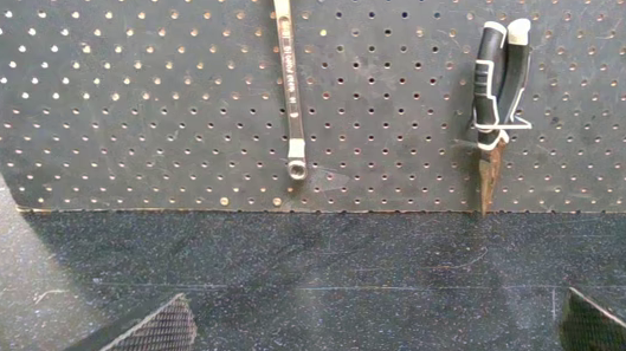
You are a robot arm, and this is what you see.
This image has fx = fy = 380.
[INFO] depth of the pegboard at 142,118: 33.9 centimeters
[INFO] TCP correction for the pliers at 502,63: 9.2 centimeters right, then 1.5 centimeters up
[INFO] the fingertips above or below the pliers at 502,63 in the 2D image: below
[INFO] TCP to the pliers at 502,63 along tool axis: 25.0 centimeters
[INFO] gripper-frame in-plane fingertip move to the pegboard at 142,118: 21.6 centimeters left, then 3.5 centimeters down
